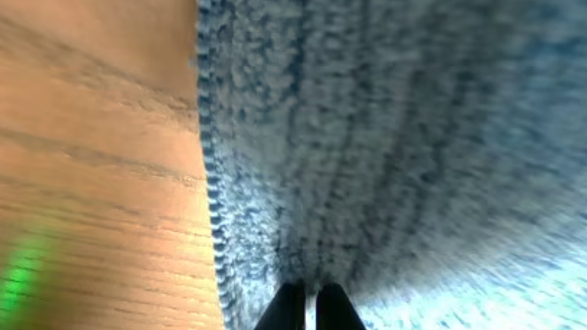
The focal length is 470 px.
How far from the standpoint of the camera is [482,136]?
0.063 metres

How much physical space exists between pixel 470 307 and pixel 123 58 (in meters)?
0.081

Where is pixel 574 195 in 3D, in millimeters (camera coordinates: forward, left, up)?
(70, -43, -5)

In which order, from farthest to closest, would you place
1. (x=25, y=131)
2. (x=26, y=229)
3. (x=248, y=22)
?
1. (x=26, y=229)
2. (x=25, y=131)
3. (x=248, y=22)

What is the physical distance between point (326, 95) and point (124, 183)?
44 millimetres

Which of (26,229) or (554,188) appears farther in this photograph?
(26,229)

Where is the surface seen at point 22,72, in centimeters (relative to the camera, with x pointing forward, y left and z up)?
(6.9, 4.0, 1.4)

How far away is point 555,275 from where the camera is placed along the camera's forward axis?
0.086 metres

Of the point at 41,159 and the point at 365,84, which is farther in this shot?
the point at 41,159

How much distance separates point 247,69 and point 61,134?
0.124ft

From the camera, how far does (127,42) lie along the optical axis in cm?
6.3

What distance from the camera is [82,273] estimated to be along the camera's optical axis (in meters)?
0.112

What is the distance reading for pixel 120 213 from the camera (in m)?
0.093

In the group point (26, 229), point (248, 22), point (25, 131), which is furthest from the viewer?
point (26, 229)

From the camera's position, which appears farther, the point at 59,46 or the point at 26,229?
the point at 26,229

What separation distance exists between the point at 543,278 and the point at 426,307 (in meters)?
0.024

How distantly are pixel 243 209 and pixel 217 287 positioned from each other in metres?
0.037

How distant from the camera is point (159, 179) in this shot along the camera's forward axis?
8.4cm

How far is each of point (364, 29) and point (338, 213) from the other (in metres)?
0.034

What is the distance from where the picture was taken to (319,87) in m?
0.061

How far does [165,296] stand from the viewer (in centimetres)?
11.6

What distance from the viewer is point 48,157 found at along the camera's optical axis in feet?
0.272

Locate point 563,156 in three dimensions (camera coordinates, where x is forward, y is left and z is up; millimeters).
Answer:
(64, -38, 1)
